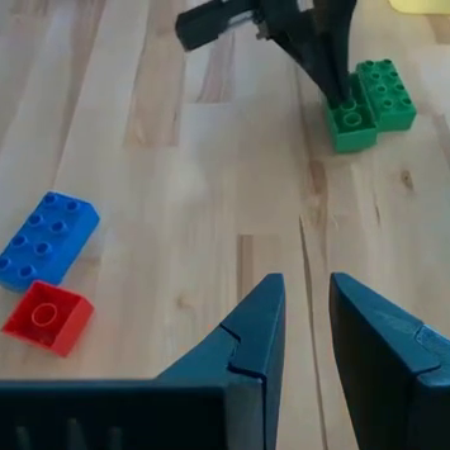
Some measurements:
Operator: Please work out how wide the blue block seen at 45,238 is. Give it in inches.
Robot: 1.4
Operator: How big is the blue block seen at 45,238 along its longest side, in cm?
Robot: 6.4
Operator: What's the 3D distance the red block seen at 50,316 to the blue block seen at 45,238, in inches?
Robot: 1.9
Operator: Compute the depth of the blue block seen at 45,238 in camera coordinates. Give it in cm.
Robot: 24.8
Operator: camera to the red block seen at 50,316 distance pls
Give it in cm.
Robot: 22.9
